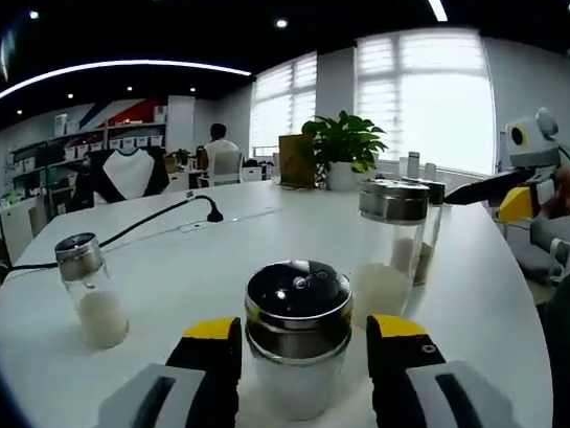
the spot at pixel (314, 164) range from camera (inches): 37
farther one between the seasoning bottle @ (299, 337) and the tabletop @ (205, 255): tabletop
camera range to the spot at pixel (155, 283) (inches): 9
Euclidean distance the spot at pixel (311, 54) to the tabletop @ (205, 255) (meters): 3.63
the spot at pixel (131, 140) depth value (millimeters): 3552
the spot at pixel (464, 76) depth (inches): 54
